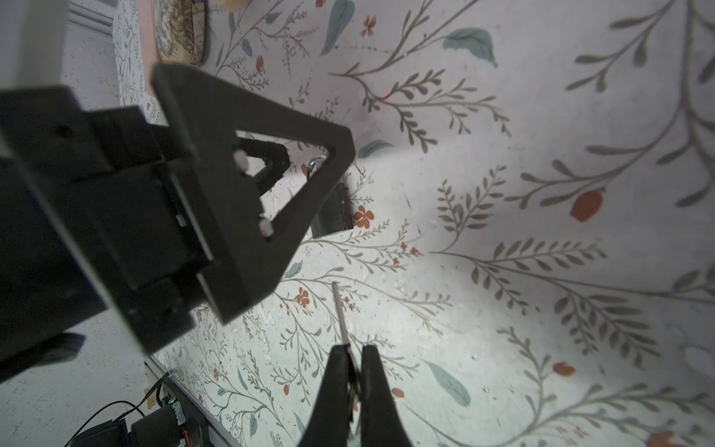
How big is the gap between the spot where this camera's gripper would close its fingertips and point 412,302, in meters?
0.06

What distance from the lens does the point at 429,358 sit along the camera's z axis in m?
0.14

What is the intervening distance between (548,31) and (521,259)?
83 mm

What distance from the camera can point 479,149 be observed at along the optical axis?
0.366 ft

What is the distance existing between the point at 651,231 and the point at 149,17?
0.46 metres

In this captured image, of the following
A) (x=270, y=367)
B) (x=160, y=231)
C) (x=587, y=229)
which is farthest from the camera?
(x=270, y=367)

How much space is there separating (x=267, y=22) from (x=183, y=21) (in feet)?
0.37

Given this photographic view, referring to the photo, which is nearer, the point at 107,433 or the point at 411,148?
the point at 411,148

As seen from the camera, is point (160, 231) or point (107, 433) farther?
point (107, 433)

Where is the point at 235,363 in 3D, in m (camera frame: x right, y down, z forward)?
(-0.139, 0.159, 0.289)

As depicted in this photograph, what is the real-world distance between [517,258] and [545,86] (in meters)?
0.06

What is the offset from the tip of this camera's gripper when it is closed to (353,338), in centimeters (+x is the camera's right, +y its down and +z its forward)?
(0.0, 2.6, 7.5)

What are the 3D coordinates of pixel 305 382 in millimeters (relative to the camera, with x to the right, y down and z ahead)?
(-42, 129, 208)

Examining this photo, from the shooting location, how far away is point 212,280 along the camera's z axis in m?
0.07

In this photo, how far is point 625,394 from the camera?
88 mm

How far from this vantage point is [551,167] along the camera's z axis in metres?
0.10

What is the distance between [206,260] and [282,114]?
0.05 meters

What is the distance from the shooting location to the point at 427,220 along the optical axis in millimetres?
129

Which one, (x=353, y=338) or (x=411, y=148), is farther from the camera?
(x=353, y=338)

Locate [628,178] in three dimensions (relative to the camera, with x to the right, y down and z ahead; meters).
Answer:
(0.092, -0.012, 0.084)

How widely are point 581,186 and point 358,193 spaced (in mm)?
104

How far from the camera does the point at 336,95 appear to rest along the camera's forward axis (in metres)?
0.16

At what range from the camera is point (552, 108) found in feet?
0.31

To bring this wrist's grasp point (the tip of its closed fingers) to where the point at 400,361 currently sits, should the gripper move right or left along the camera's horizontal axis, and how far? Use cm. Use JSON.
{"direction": "right", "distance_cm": 2.7}

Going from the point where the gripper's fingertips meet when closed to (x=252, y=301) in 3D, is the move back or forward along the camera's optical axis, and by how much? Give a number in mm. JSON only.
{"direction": "back", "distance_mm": 17}

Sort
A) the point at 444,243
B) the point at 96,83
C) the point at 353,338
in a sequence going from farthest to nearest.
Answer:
the point at 96,83
the point at 353,338
the point at 444,243

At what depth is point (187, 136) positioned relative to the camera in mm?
64
